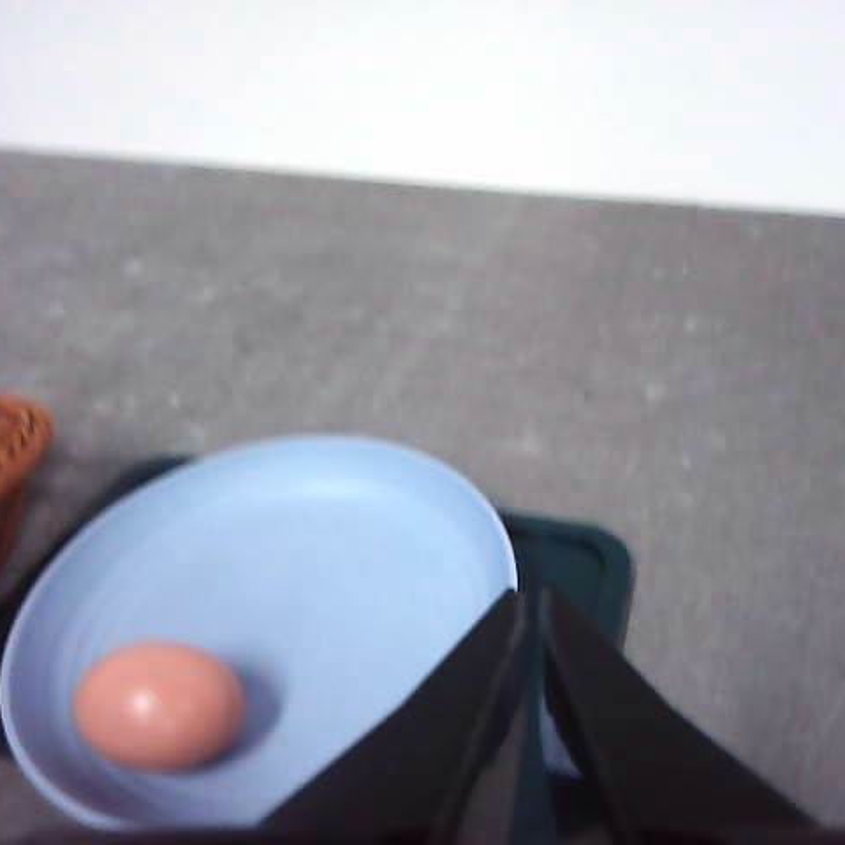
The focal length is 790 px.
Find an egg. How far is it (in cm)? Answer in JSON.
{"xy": [159, 706], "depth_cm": 27.0}
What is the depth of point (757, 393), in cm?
48.6
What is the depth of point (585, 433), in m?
0.456
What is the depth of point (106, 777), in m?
0.281
